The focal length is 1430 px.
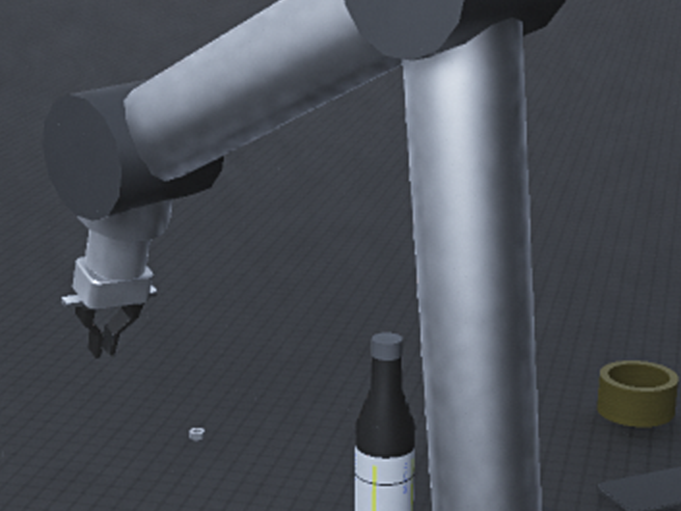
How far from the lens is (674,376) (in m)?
1.768

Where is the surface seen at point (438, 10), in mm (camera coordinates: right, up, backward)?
(60, 150, -892)

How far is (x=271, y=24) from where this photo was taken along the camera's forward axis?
1.029m

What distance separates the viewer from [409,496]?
4.696 feet

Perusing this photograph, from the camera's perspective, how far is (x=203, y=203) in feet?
8.664

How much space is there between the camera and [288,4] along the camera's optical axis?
1.020 meters

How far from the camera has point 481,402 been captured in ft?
3.201

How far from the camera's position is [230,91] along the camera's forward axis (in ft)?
3.498

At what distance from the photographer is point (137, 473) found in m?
1.616

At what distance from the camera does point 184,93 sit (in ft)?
3.619
